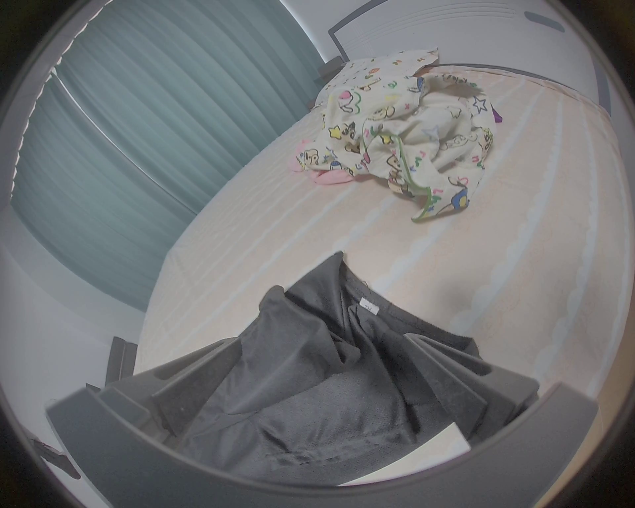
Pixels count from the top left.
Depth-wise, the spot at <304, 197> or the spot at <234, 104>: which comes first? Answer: spot at <304, 197>
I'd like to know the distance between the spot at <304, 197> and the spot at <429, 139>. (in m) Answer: 0.237
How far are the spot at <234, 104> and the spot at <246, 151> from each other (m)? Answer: 0.412
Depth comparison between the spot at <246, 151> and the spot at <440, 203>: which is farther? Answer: spot at <246, 151>
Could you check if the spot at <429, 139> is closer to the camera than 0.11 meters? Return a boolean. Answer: False
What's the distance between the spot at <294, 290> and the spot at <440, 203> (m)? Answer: 0.177
